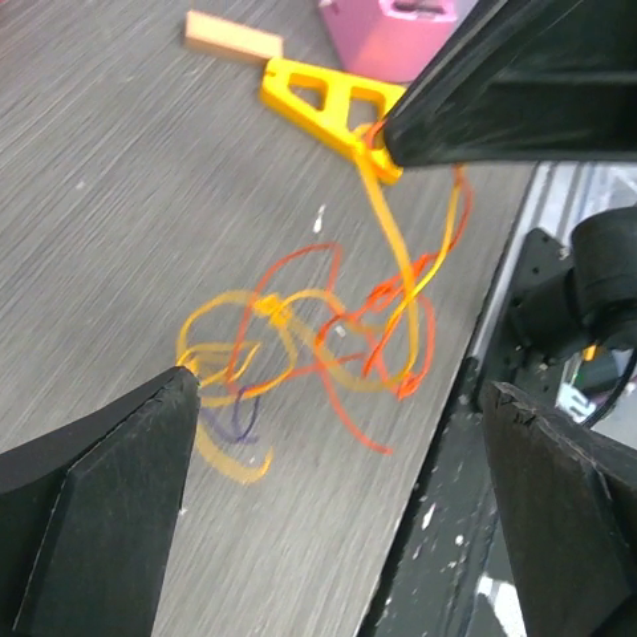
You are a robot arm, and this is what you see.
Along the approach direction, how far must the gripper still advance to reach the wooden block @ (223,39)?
around 367 mm
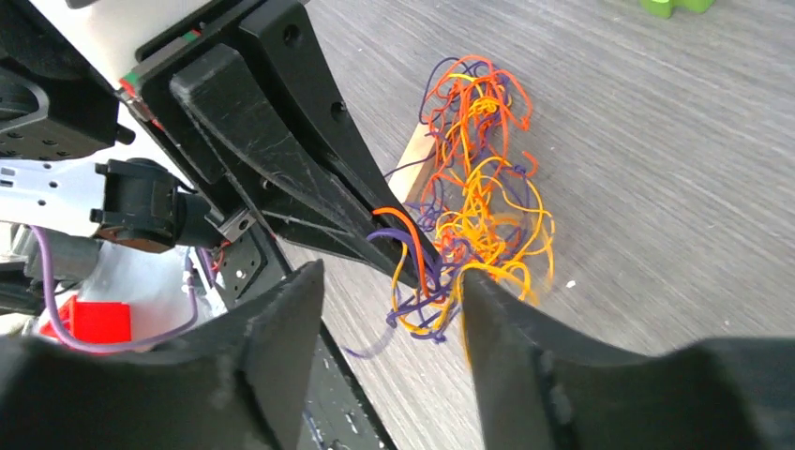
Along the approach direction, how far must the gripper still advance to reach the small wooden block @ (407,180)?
around 166 mm
